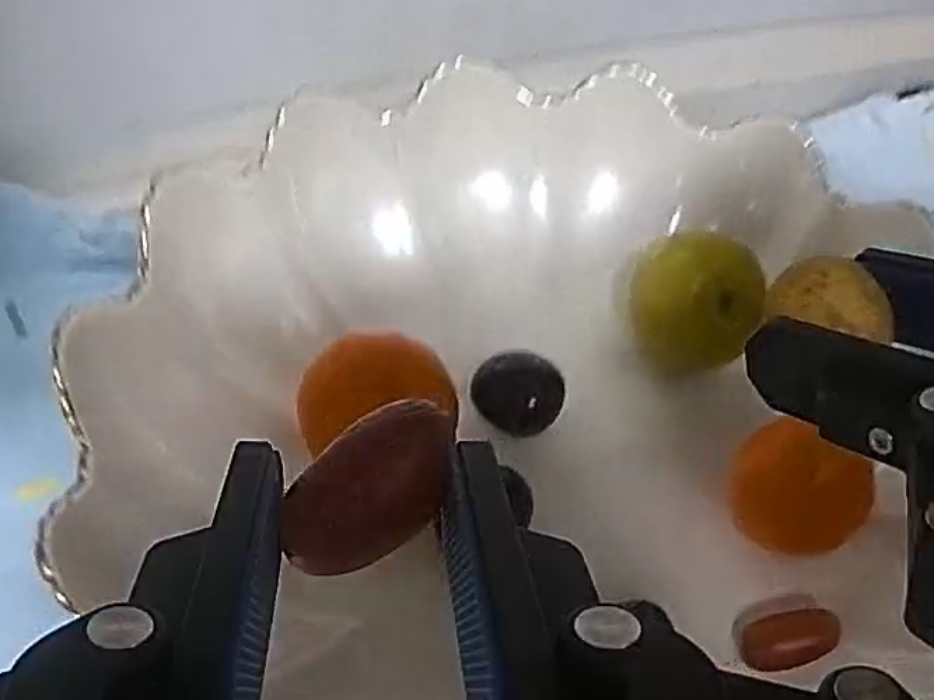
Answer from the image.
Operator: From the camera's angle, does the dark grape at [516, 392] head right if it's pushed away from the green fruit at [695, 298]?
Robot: no
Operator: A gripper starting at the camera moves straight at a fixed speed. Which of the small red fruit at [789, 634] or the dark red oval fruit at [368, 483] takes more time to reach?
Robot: the small red fruit
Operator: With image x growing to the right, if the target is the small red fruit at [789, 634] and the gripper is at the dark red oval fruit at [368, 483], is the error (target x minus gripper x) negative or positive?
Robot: positive
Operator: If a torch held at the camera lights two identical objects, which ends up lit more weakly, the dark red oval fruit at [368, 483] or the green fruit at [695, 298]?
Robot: the green fruit
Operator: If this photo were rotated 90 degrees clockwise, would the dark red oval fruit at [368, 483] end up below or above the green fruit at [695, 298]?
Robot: above
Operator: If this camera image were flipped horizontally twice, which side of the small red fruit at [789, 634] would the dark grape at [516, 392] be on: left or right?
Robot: left
